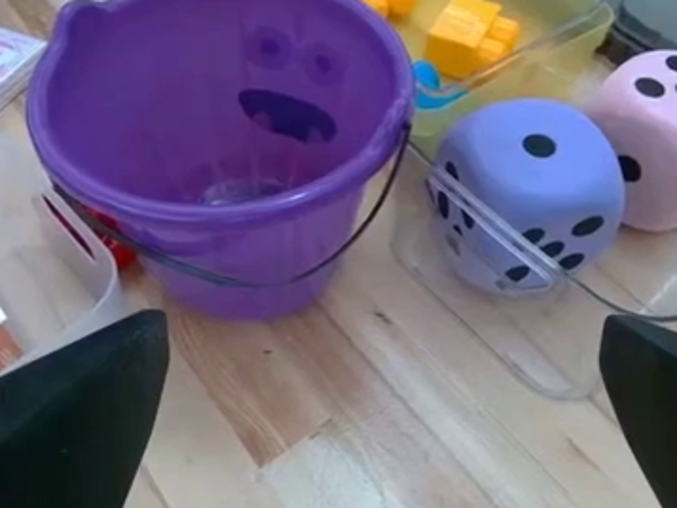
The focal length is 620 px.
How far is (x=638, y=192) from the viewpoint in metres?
0.363

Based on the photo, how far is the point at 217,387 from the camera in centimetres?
32.5

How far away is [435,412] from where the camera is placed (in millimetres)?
320

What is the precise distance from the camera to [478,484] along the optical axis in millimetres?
300

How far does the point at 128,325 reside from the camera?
0.320 ft

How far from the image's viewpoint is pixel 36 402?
0.230 feet

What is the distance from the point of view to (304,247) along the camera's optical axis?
0.258m

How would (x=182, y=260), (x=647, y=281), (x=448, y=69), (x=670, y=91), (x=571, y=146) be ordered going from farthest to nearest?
(x=448, y=69)
(x=647, y=281)
(x=670, y=91)
(x=571, y=146)
(x=182, y=260)

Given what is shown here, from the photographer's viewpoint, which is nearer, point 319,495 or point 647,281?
point 319,495

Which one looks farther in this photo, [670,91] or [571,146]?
[670,91]

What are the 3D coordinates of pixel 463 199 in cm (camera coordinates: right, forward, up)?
(5.5, 27.2, 2.4)

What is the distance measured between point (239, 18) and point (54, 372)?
11.24 inches

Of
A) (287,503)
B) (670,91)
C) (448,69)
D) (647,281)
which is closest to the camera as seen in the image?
(287,503)

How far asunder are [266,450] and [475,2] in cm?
36.8

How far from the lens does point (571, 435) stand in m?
0.316

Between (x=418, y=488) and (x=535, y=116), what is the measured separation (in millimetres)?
199

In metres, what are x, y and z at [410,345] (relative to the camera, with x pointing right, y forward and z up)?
(0.039, 0.342, -0.050)

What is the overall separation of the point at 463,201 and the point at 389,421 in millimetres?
121

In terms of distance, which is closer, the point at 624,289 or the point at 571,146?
the point at 571,146

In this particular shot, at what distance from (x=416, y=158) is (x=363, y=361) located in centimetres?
11.7

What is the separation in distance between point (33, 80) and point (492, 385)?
266mm

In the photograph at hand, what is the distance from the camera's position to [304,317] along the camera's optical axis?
0.351 metres

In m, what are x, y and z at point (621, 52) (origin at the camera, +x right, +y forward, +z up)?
(0.206, 0.445, 0.147)
